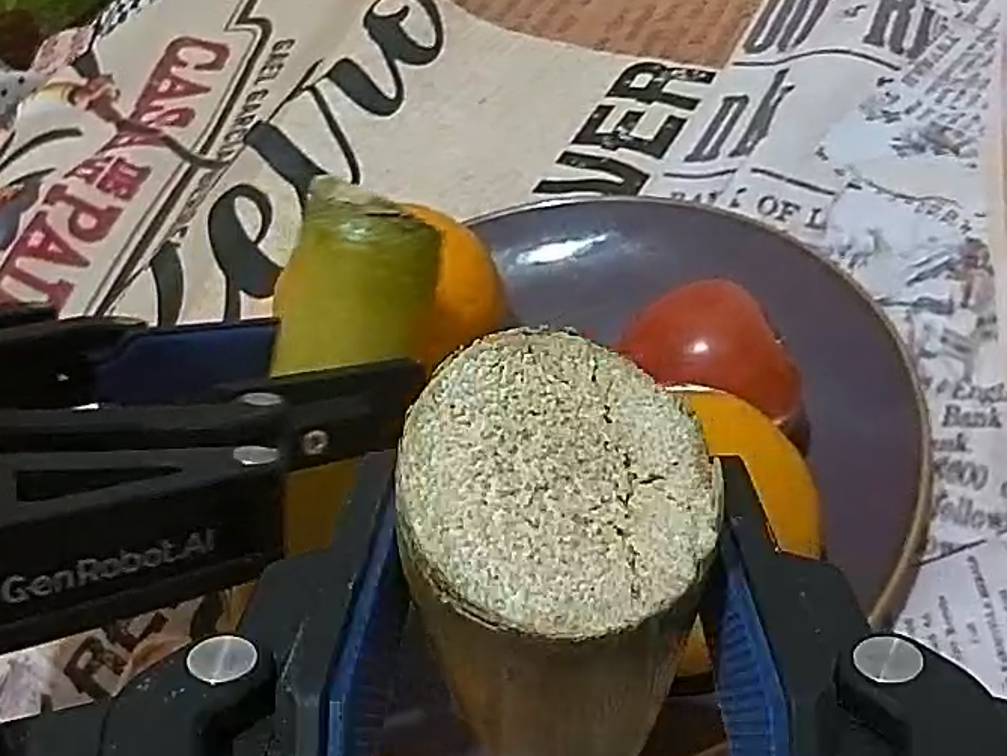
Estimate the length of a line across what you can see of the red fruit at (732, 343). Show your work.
Actual span ≈ 4.1 cm
Endpoints: (639, 313), (794, 364)
Apparent span = √((794 − 639)² + (364 − 313)²) = 163 px
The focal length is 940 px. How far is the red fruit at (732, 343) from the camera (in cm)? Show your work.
Depth = focal length × actual span ÷ apparent span = 940 × 4.1 ÷ 163 = 23.6 cm
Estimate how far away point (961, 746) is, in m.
0.06
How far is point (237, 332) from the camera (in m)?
0.21
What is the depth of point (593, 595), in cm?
9.8
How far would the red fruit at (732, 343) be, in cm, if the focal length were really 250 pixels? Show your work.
Depth = focal length × actual span ÷ apparent span = 250 × 4.1 ÷ 163 = 6.3 cm
